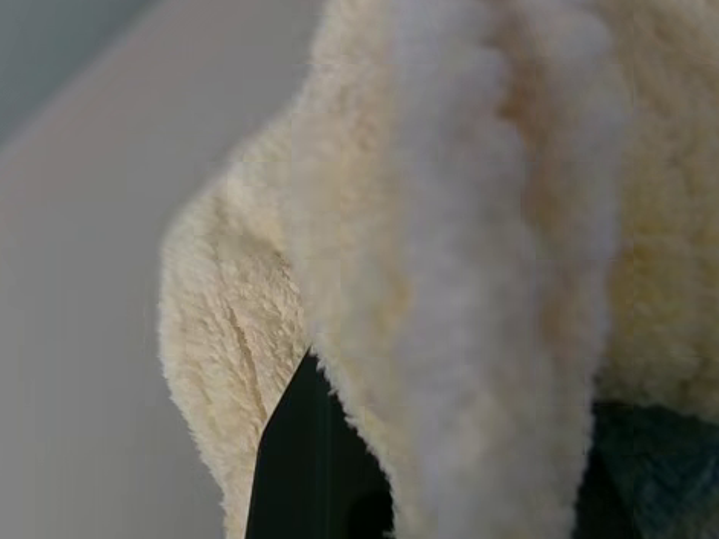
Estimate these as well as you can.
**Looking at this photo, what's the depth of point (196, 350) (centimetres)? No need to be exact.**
11 centimetres

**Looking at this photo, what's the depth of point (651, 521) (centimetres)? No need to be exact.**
7 centimetres

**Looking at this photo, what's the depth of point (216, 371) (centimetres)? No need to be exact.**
10 centimetres

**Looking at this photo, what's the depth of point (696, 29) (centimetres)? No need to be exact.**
8 centimetres

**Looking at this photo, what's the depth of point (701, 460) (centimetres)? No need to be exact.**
7 centimetres

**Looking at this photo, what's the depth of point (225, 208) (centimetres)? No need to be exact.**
12 centimetres

